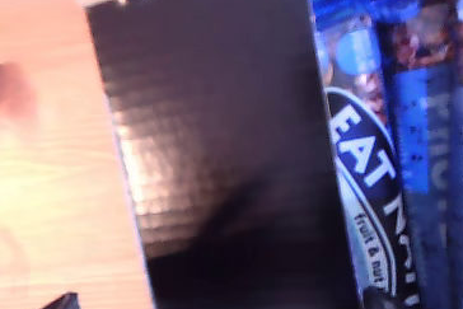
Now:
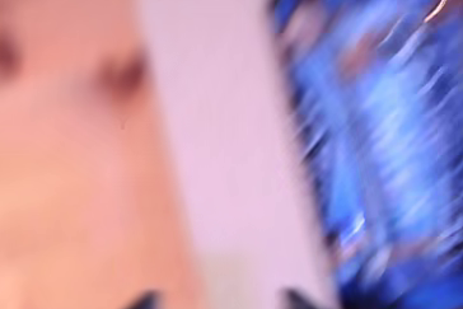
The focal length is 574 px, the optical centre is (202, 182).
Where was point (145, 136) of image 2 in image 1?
[53, 77]
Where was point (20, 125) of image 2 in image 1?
out of view
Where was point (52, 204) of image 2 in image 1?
out of view
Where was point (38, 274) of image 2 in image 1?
out of view
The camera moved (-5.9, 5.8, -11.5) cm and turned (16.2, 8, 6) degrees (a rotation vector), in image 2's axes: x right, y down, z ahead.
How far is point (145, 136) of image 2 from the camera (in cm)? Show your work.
Same point in image 1: (53, 77)
Lens distortion: small
Corrected for the turn = (53, 77) rotated by (-16.2, -8, -6) degrees = (-37, 261)
Parallax in x = -37 - 145 = -182 px
Pixels from centre = -37 - 202 = -239 px
Depth = (focal length * move right - pixels from centre * move ahead) / parallax = (574 * (-5.9) - (-239) * (-11.5)) / (-182) = (-3386.6 - 2748.5) / (-182) = -6135.1 / (-182) = 33.7 cm
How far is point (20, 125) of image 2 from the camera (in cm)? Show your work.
Same point in image 1: out of view, so can't triangulate
Depth by eye: about 34.9 cm
